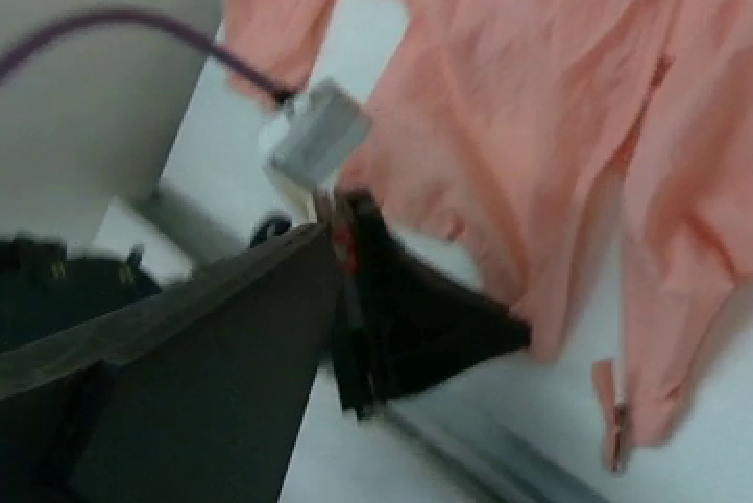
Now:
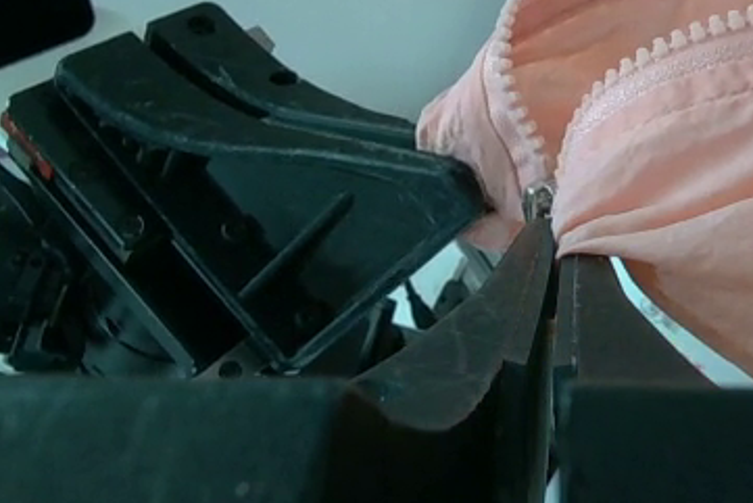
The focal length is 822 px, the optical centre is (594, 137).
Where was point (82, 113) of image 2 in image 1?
moved
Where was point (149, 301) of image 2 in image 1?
moved
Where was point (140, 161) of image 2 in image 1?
moved
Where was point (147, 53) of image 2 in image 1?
moved
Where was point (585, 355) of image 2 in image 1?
on the gripper
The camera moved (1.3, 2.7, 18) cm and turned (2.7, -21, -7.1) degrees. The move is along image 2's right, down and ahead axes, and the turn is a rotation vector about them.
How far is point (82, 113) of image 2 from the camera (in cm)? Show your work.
In image 1: it moved, so can't triangulate
Estimated depth ≈ 21.4 cm
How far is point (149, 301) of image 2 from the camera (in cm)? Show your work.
In image 1: it moved, so can't triangulate
Estimated depth ≈ 21.5 cm
